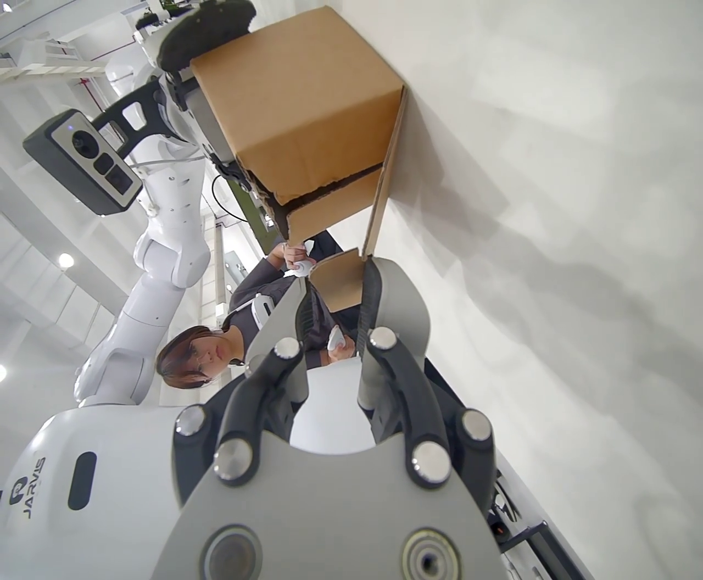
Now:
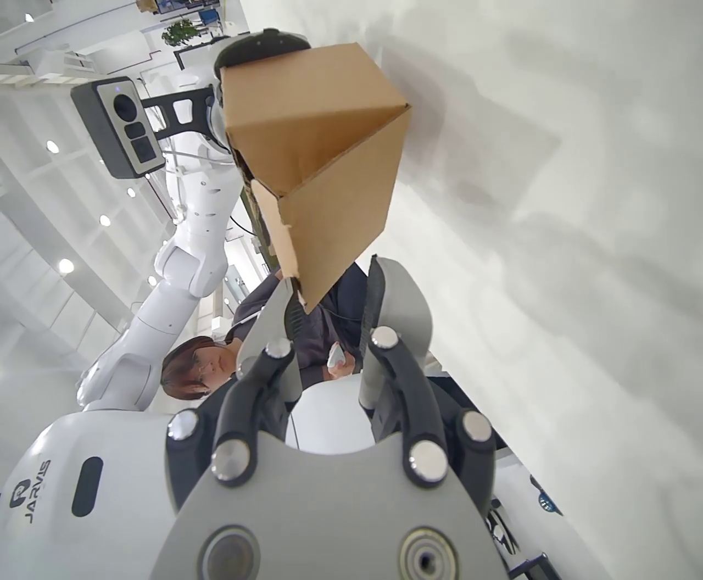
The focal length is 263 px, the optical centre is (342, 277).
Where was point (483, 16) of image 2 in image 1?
out of view
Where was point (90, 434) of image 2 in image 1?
[83, 430]
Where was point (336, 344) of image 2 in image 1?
[335, 327]
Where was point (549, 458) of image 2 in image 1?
[528, 453]
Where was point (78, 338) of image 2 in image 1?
[85, 331]
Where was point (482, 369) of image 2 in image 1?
[461, 360]
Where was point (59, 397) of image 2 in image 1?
[71, 389]
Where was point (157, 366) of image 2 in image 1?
[150, 358]
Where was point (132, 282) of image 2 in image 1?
[133, 272]
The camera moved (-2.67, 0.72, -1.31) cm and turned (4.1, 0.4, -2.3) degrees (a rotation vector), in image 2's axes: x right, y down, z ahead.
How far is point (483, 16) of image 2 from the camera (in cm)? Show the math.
Match in image 1: out of view, so can't triangulate
Depth ~ 9.3 cm
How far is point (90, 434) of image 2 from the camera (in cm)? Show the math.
Match in image 1: (83, 430)
Lens distortion: too large to triangulate
Depth ~ 33.7 cm
